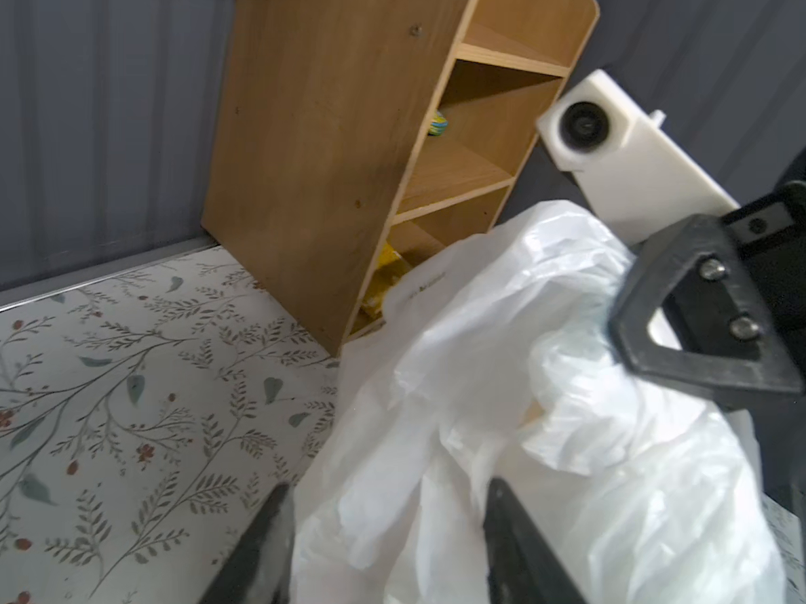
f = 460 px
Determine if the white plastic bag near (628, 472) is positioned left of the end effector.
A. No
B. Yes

A

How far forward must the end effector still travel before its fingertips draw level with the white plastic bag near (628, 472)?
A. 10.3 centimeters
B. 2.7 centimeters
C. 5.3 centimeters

B

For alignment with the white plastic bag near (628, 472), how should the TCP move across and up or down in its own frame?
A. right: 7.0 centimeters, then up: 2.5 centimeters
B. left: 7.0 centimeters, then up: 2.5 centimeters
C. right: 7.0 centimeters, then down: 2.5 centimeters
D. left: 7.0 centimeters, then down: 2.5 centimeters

C

